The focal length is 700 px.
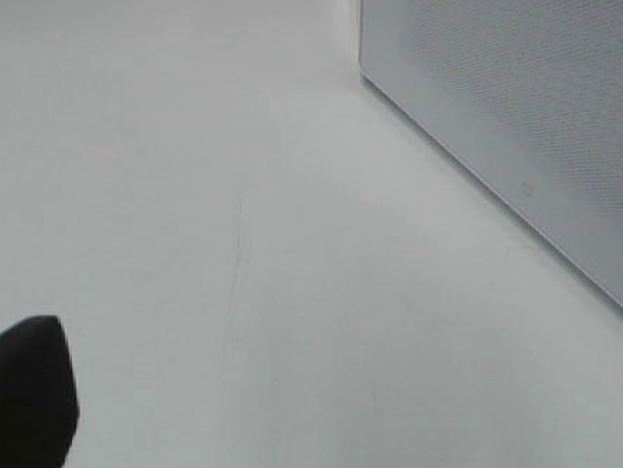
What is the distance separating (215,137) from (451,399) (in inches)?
9.95

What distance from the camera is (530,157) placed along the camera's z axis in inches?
16.20

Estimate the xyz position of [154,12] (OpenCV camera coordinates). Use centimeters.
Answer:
(-13.7, -19.4, 61.0)

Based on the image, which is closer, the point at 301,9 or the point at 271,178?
the point at 271,178

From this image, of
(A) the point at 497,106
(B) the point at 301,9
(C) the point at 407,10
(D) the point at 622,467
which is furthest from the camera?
(B) the point at 301,9

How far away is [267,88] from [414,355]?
0.822ft

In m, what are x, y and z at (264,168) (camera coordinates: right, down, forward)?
(-0.033, -0.046, 0.493)

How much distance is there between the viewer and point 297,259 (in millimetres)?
446

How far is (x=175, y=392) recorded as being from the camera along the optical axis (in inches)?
15.60

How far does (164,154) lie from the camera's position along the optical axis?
506 mm

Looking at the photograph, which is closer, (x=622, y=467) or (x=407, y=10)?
(x=622, y=467)

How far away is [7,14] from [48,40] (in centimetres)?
5.7

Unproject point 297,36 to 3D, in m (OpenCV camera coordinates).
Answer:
(-0.012, -0.168, 0.583)

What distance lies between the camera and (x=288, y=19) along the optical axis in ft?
1.960

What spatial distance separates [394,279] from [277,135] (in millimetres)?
150

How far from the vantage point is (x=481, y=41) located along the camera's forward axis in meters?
0.400

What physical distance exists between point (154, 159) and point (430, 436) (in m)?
0.269

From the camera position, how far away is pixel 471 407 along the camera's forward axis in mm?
381

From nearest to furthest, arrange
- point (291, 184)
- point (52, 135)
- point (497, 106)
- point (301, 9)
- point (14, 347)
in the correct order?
point (14, 347), point (497, 106), point (291, 184), point (52, 135), point (301, 9)

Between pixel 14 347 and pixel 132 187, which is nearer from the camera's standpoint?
pixel 14 347

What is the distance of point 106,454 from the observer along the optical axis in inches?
14.88

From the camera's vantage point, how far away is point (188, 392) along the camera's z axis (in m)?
0.396

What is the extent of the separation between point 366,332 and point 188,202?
0.506 ft
